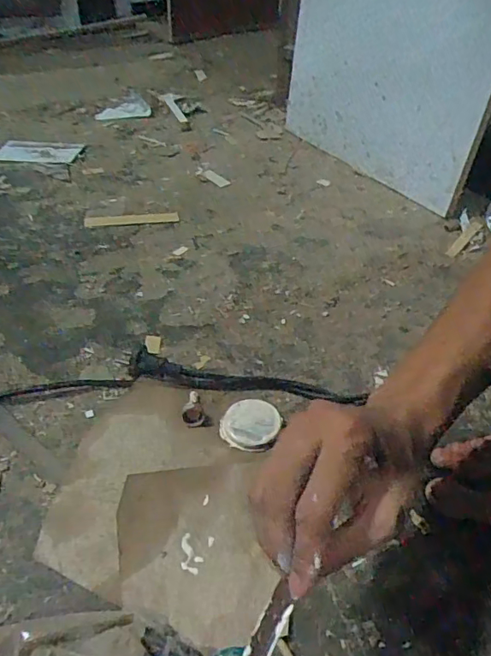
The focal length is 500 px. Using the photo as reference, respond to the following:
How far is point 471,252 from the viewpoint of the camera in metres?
0.74

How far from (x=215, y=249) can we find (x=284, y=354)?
202mm

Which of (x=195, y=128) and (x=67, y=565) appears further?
(x=195, y=128)

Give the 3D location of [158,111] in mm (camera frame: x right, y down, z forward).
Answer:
(-174, -433, 1003)

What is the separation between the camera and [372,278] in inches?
26.62

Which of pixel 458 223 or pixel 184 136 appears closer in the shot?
pixel 458 223

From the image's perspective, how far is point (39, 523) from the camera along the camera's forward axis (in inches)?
16.15

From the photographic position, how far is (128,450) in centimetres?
45.7

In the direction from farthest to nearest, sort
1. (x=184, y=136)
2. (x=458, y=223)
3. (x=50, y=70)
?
1. (x=50, y=70)
2. (x=184, y=136)
3. (x=458, y=223)

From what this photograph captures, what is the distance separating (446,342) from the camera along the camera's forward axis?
34.0cm

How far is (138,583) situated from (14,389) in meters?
0.23

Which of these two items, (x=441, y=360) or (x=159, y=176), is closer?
(x=441, y=360)

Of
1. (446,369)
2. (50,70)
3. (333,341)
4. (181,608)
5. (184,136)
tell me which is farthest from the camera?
(50,70)

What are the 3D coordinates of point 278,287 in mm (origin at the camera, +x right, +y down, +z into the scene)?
(42, -52, 643)

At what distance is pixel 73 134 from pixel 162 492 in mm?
740

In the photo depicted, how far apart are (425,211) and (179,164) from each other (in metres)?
0.42

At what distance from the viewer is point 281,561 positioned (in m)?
0.26

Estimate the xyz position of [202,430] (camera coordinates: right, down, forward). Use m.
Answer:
(-0.041, 0.098, 0.479)

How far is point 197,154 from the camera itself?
0.90 metres

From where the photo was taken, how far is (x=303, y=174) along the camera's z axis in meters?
0.87

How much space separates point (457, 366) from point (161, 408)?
0.28 meters

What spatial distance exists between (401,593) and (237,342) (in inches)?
11.60

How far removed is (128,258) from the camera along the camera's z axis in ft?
2.14
